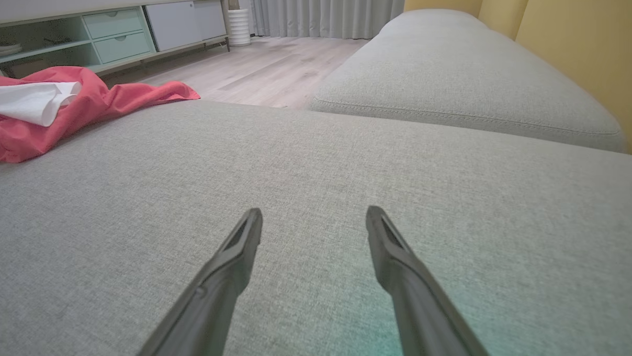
### Tell me how far into the scene point [289, 244] sits, measured from the camera. Answer in mm. Reply in plain English.
The camera is 143mm from point [289, 244].

### Which has more distance from the camera: point [65, 155] or point [108, 12]? Reply in plain English.
Point [108, 12] lies farther out.

### What distance separates point [550, 17] from the camera, in mm? Reply in plain English.
The camera is 853mm from point [550, 17].

### How far back from the lens is point [538, 270], in mm? Reply in plain English.
It's roughly 128mm from the lens.

### Point [114, 44] is how far from the camera, in mm? Reply in plain English.
That's 1746mm.

### Estimate how far from the lens point [593, 338] is. Answer in mm. Reply in plain English.
About 101mm.

### How far is point [108, 12] to point [114, 44], in mm? Reply in plain English.
I get 190mm.

